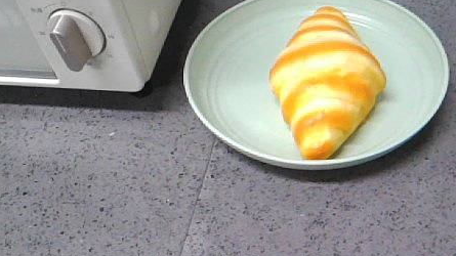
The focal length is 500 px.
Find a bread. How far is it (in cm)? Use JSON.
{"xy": [327, 79], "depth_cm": 34.2}
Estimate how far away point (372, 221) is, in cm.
32.5
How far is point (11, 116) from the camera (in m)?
0.396
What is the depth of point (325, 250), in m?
0.314
